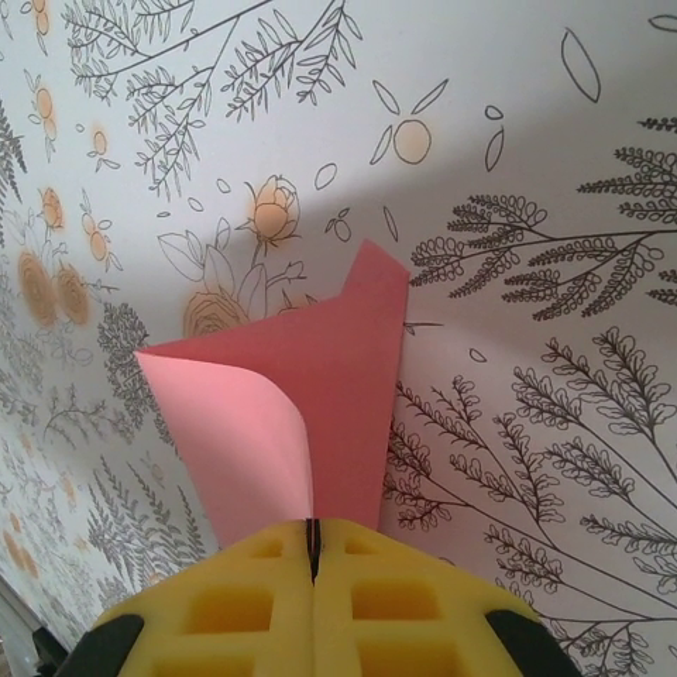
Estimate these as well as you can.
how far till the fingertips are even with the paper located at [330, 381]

About 39 mm.

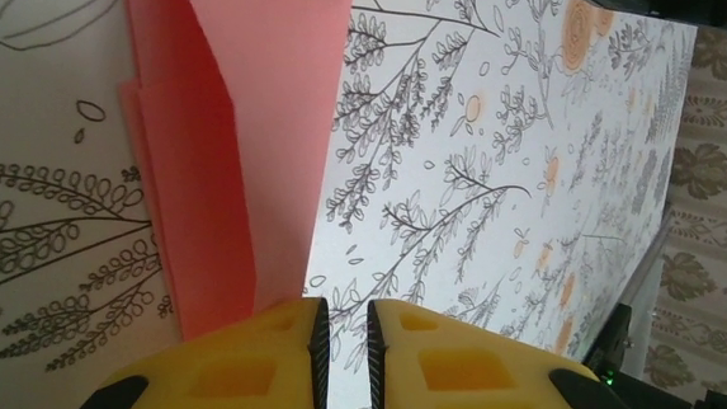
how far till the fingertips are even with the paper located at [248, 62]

About 19 mm.

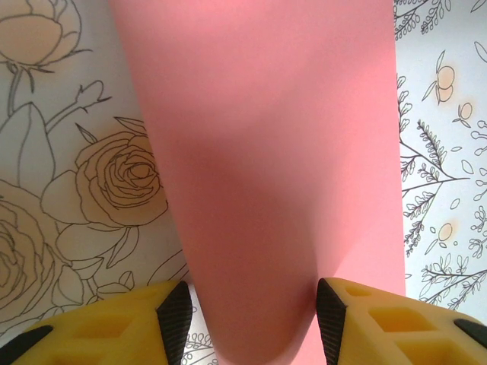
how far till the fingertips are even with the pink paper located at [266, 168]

About 8 mm.

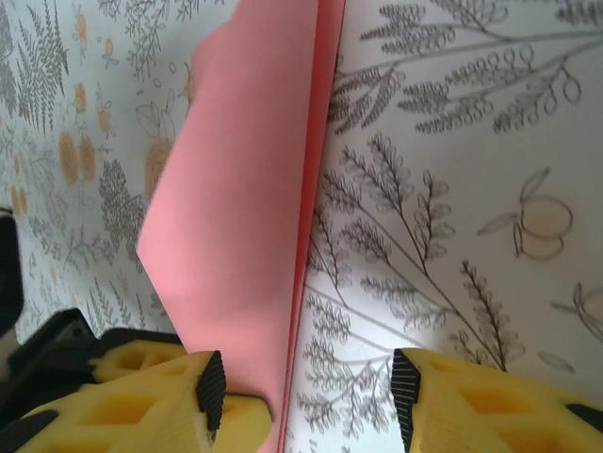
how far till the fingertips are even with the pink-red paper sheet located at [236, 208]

About 32 mm.

